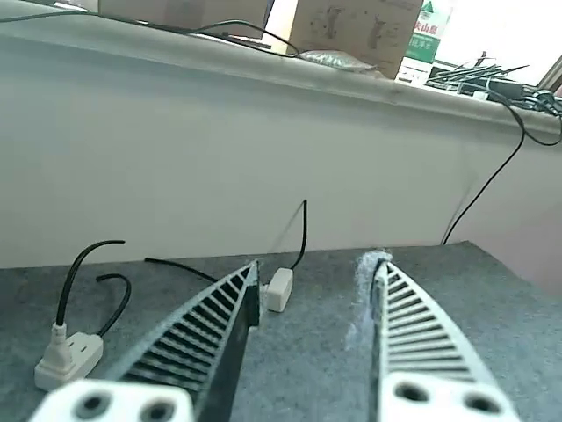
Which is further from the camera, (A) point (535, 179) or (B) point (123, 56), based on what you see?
(A) point (535, 179)

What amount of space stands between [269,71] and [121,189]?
216mm

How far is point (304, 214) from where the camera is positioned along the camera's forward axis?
57.9 cm

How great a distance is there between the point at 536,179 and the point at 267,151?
22.07 inches

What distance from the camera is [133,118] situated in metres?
0.429

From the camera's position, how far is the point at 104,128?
42.3cm

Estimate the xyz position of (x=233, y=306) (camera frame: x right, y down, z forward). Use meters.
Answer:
(-0.013, 0.026, 0.109)

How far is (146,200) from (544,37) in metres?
1.094

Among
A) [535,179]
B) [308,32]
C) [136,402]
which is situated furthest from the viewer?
[535,179]

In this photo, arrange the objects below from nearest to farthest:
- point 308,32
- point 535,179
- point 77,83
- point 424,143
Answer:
point 77,83
point 308,32
point 424,143
point 535,179

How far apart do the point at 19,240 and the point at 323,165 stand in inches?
14.91

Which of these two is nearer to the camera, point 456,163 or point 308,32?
point 308,32

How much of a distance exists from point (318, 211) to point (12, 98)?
390 mm

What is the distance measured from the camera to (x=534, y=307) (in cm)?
59.0

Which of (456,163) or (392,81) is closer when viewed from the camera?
(392,81)

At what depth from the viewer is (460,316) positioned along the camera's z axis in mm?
532

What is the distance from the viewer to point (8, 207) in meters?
0.418

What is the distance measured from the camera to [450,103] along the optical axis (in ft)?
1.875

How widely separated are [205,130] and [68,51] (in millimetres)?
154

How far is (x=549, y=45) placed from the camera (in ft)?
3.377

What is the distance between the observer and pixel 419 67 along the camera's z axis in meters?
0.599

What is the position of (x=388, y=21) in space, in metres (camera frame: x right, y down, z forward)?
(0.135, -0.238, 0.500)

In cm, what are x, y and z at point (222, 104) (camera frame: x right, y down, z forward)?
(-6.8, -12.4, 45.9)
